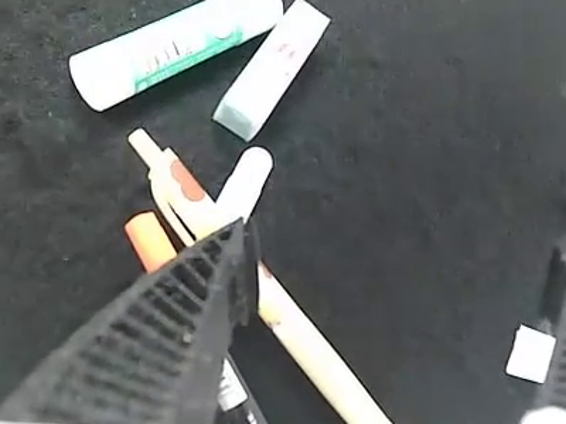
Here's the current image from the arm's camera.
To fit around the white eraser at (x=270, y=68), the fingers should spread 1.6 centimeters.
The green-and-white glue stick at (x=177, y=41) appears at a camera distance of 22.6 centimeters.
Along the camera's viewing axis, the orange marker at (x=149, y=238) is 19.7 centimeters out.
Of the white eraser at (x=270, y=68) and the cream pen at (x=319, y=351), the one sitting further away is the white eraser.
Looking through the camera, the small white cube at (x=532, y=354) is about 23.7 centimeters away.
